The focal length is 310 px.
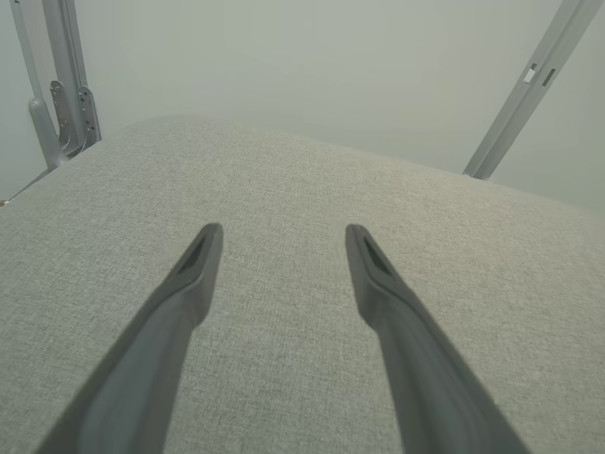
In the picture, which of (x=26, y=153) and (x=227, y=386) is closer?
(x=227, y=386)

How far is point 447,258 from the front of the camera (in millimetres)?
278

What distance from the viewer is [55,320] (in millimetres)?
168

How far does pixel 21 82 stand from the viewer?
532mm

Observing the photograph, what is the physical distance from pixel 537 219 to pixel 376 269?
38.5 cm

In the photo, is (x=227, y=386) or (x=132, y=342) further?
(x=227, y=386)

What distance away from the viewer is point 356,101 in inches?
27.05

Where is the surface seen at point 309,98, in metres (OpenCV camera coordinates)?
(0.015, -0.290, 0.689)

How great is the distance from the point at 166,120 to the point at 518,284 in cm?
44.1

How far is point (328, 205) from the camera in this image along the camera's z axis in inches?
11.90

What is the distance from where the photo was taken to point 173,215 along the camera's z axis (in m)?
0.249

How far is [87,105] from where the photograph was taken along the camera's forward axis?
2.367 ft

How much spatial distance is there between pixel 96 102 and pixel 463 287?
88.9 cm

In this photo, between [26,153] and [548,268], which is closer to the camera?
[548,268]

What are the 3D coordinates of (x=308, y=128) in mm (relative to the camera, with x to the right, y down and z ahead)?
(14, -235, 731)

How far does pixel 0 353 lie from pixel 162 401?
163mm

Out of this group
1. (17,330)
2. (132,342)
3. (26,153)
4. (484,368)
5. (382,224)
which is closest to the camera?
(132,342)

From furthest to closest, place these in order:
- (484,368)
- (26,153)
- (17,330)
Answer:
1. (26,153)
2. (484,368)
3. (17,330)

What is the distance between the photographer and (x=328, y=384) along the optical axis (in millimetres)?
179

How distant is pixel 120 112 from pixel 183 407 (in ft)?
2.670

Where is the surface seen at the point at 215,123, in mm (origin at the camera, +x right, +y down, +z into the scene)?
(-123, -148, 423)

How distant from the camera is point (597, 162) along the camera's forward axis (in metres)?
0.726

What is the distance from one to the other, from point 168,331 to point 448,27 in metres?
0.726
